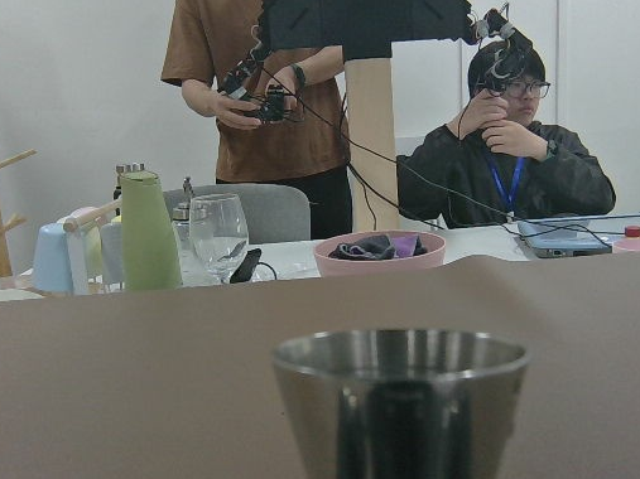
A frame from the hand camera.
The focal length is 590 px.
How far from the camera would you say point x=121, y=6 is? Maybe 243.5 cm.
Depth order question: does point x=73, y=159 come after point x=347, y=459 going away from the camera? Yes
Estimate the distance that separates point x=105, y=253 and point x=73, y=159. Close to 193.0 cm.
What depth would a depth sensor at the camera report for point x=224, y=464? About 33.6 cm from the camera.
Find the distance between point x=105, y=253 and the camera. Roughly 83.1 cm from the viewpoint.
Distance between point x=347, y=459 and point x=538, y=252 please About 103.7 cm apart.
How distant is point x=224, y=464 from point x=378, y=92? I'd say 102.2 cm.
